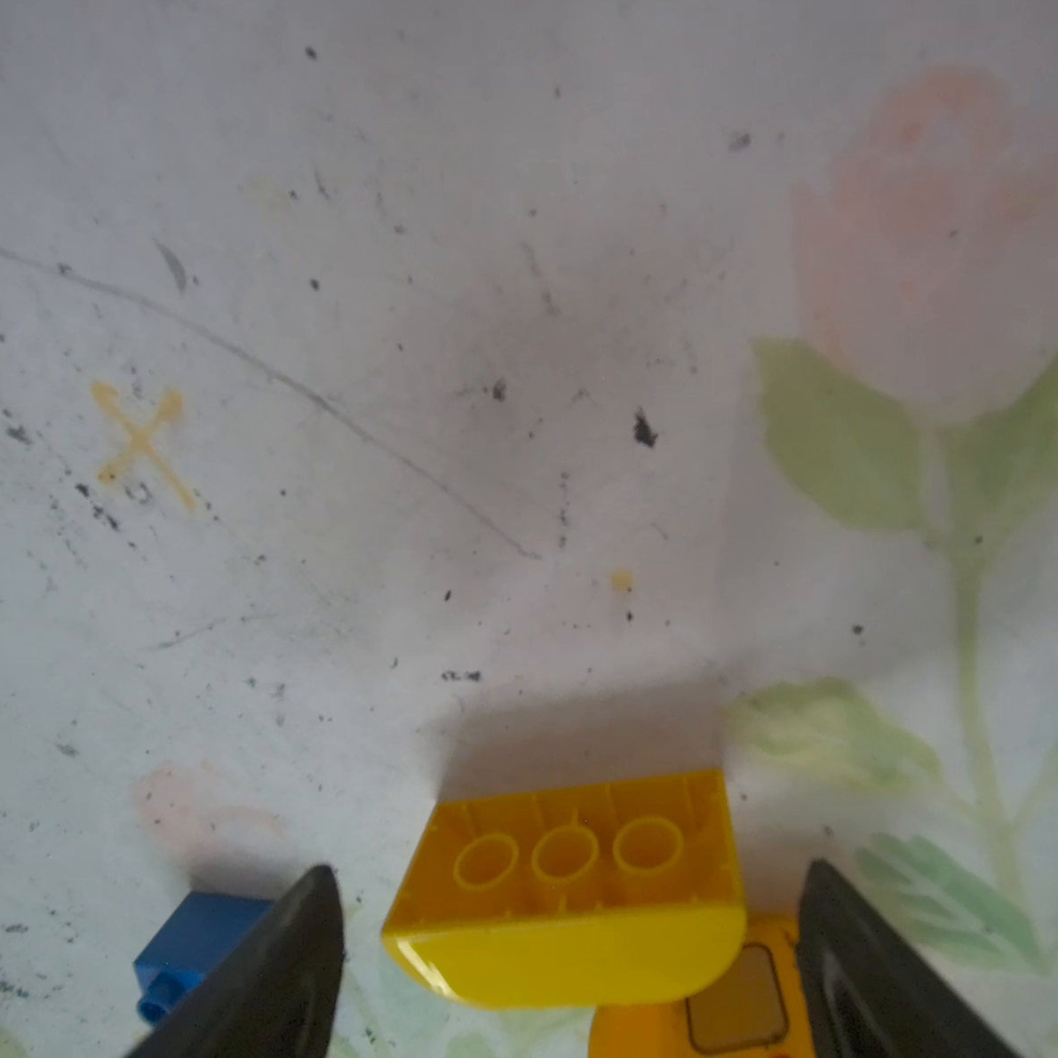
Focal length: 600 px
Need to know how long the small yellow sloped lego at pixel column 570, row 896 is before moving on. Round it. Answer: approximately 0.06 meters
